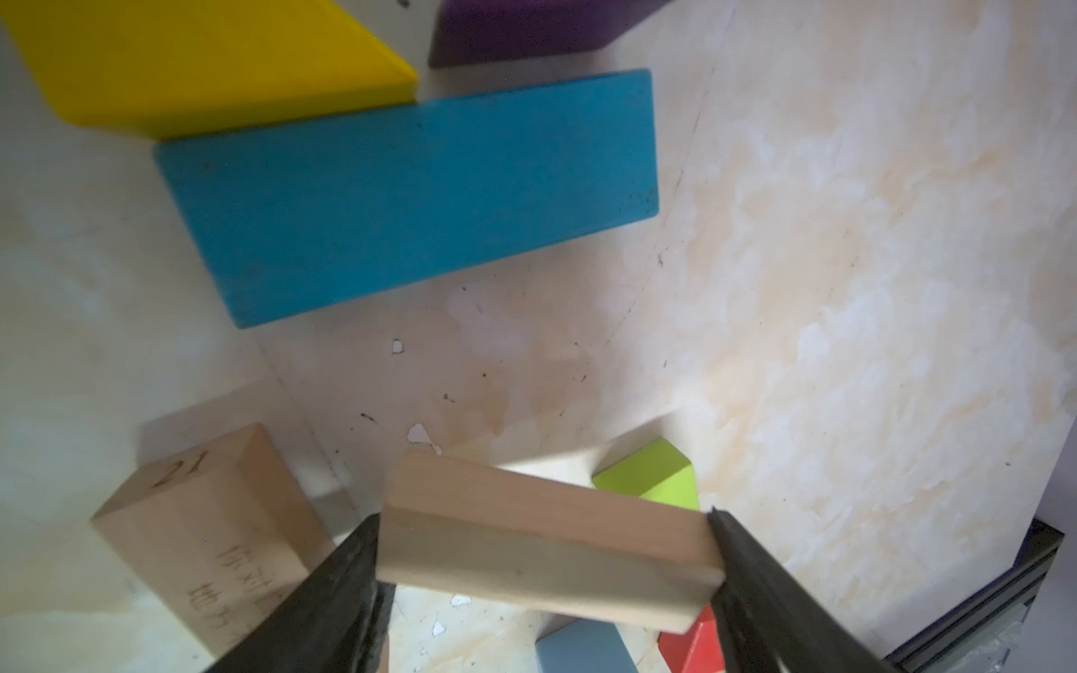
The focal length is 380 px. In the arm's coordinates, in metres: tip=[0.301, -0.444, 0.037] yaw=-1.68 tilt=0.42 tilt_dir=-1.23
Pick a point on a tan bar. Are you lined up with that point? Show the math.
Tan bar: at (542, 558)
Spot straight below the gripper: (542, 534)
Error right in the image ≈ -0.006 m
Error up in the image ≈ 0.012 m (measured in the arm's xy plane; from this camera angle, the point appears below the landing spot)
Image right, in the arm's axes = (cos(yaw), sin(yaw)) = (cos(-1.68), sin(-1.68)) = (-0.109, -0.994)
Image up, in the arm's axes = (-sin(yaw), cos(yaw)) = (0.994, -0.109)
Move = error right * image right + error up * image up = -0.006 * (-0.109, -0.994) + 0.012 * (0.994, -0.109) = (0.013, 0.005) m
Target = tip + move = (0.301, -0.444) + (0.013, 0.005) = (0.314, -0.439) m
Distance to move = sqrt(0.013^2 + 0.005^2) = 0.014 m
Lined up (within 0.02 m)? 0.014 < 0.02, so yes
